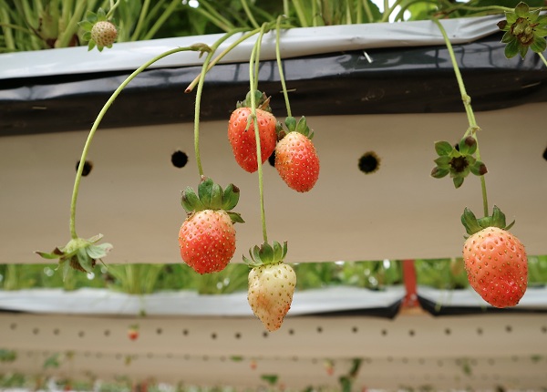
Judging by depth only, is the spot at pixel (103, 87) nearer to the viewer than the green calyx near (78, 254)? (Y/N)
N.

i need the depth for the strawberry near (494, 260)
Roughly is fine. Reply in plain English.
It's about 363 mm away.

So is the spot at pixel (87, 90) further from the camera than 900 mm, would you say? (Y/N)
N.

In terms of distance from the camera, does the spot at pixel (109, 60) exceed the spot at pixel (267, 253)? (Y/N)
Y.

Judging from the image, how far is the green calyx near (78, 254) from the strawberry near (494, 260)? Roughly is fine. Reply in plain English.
Roughly 183 mm in a straight line.

